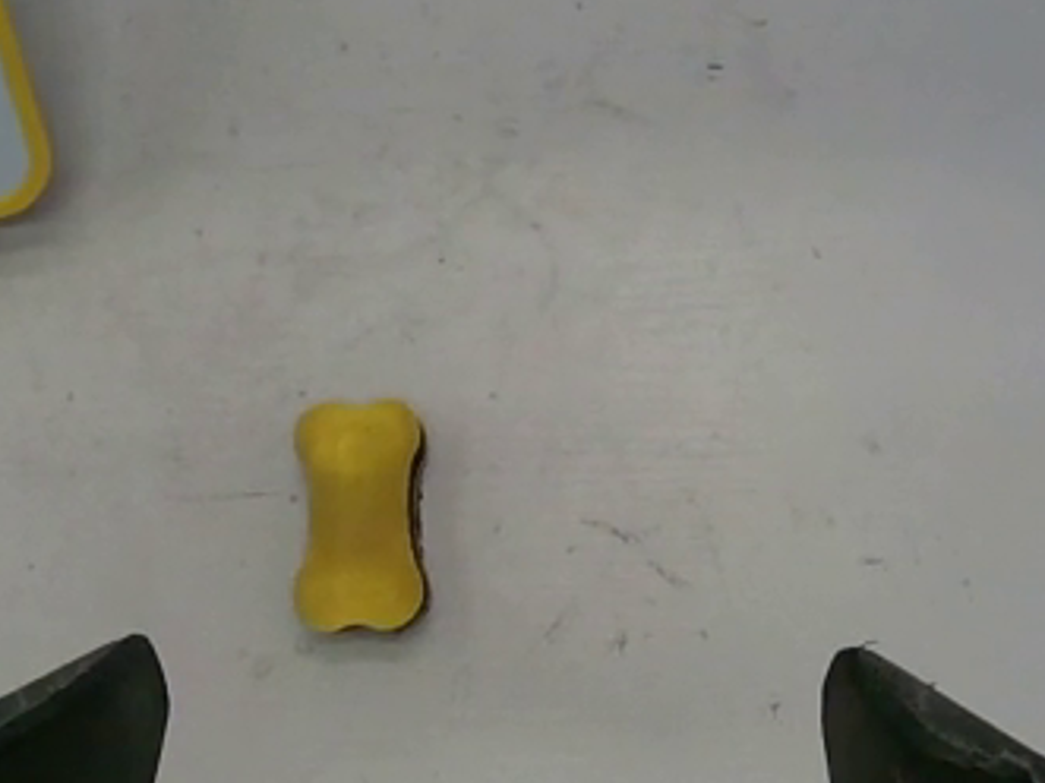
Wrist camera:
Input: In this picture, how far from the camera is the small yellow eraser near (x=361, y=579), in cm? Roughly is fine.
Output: About 38 centimetres from the camera.
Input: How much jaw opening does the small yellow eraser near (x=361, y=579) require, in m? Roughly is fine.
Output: Looks like 0.03 metres.
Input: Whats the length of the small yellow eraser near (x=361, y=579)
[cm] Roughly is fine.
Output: About 7 centimetres, I think.
